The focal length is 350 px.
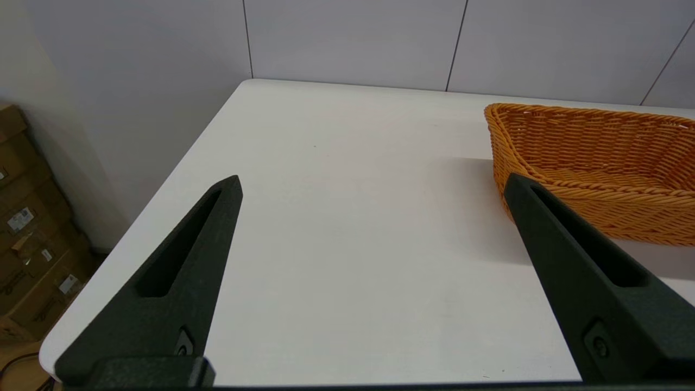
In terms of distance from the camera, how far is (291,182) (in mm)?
450

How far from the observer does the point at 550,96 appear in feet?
2.356

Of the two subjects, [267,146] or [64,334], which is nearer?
[64,334]

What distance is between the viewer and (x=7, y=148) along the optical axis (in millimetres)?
836

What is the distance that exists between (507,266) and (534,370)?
0.110 m

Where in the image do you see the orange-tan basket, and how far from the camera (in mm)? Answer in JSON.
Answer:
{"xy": [597, 163], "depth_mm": 495}

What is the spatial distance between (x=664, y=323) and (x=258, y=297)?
0.294 meters

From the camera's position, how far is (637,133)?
1.541 feet

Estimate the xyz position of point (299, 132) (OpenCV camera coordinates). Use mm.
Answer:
(-83, -106, 548)

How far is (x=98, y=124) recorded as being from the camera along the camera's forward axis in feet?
2.624

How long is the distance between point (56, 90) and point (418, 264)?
932 mm

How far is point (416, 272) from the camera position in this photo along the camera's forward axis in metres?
0.351

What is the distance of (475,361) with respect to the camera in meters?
0.284

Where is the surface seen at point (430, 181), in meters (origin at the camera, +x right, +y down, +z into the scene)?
(0.105, -0.025, 0.471)

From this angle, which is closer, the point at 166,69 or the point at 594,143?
the point at 594,143

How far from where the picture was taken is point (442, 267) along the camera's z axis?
1.172 feet

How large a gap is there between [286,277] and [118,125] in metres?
0.710

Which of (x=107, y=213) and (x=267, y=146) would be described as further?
(x=107, y=213)
